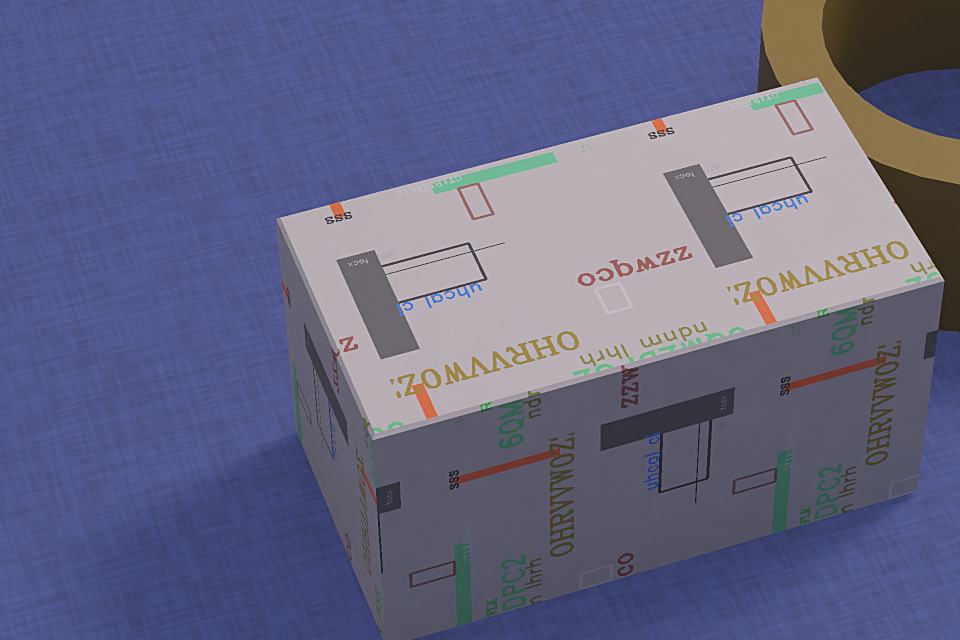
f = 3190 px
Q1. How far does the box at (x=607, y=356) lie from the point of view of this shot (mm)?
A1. 646 millimeters

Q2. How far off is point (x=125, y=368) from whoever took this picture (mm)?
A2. 740 millimeters

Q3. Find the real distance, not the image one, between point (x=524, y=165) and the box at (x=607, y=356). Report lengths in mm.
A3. 58 millimeters

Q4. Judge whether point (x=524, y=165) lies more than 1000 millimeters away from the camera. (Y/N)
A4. N

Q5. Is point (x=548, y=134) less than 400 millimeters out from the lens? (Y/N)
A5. N

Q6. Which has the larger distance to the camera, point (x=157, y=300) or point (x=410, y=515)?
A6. Point (x=157, y=300)

